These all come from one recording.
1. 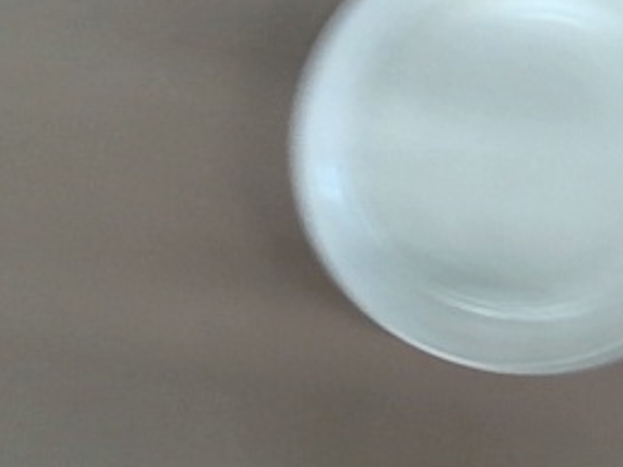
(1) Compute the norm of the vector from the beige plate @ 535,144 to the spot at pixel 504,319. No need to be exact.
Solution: Approx. 8cm
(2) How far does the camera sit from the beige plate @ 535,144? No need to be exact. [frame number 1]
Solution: Approx. 40cm
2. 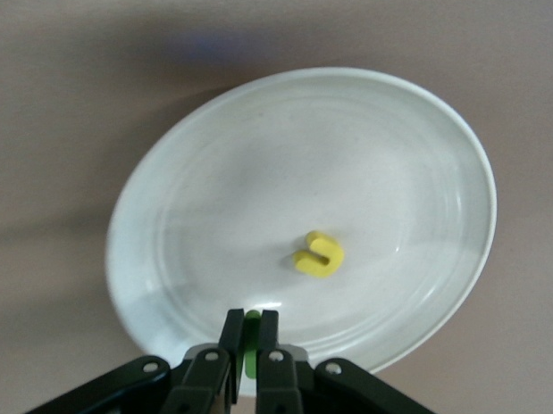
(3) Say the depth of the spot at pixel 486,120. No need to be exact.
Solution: Approx. 18cm
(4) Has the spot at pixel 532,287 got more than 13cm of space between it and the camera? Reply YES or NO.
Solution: YES
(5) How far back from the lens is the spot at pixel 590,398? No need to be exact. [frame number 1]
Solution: Approx. 44cm
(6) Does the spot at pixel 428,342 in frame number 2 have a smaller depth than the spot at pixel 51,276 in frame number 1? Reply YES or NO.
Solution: YES
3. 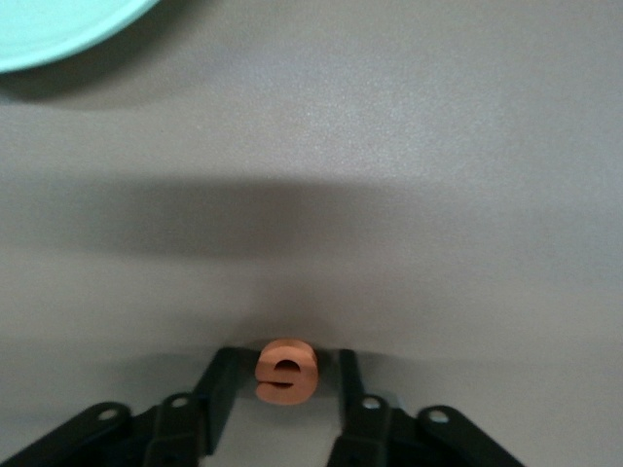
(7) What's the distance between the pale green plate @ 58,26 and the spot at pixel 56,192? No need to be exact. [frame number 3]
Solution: Approx. 6cm
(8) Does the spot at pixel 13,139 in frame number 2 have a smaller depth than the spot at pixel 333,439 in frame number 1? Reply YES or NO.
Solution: YES
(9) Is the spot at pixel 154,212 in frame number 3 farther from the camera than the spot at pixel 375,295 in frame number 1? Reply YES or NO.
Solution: NO
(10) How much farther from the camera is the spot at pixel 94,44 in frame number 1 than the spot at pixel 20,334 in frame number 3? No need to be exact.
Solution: 26cm
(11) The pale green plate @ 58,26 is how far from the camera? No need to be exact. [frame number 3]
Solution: Approx. 13cm
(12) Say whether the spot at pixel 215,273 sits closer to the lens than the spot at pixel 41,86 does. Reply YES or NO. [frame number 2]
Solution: NO
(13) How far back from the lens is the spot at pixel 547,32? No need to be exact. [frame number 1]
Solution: Approx. 38cm
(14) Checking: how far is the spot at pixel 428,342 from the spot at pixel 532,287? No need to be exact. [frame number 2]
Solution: Approx. 8cm
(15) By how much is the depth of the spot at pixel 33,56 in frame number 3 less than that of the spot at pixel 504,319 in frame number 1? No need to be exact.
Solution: 30cm
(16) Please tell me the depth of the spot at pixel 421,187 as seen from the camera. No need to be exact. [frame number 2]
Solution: Approx. 18cm
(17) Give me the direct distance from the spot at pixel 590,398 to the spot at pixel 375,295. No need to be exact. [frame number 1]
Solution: Approx. 12cm
